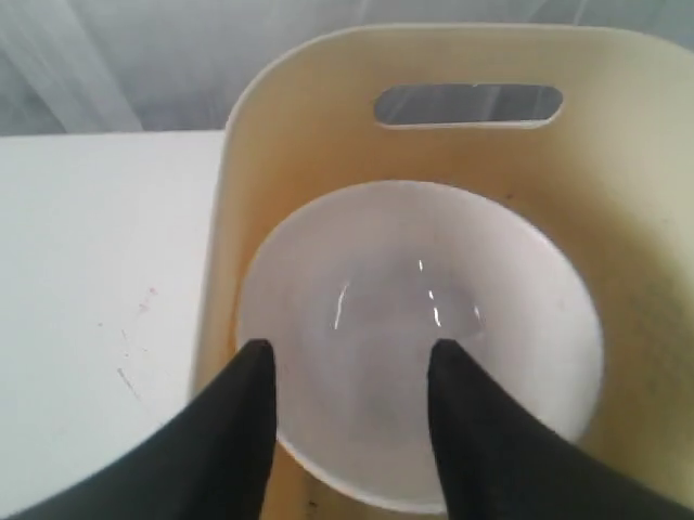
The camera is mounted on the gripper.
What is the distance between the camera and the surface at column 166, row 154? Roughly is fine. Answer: About 13 in.
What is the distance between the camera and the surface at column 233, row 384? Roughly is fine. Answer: About 4 in.
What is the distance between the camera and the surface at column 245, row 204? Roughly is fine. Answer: About 7 in.
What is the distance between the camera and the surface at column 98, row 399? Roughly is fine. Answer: About 11 in.
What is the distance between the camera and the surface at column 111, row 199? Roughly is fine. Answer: About 13 in.
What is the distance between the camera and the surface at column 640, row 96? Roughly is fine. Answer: About 8 in.
